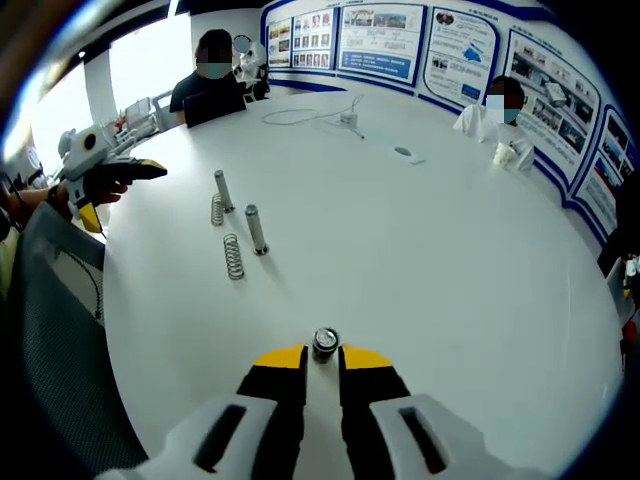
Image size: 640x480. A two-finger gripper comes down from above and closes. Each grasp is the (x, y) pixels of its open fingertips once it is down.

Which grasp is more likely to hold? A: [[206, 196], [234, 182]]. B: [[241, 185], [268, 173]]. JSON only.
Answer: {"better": "A", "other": "misses"}

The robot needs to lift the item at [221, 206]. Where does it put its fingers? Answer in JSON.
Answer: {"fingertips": [[211, 199], [232, 184]]}

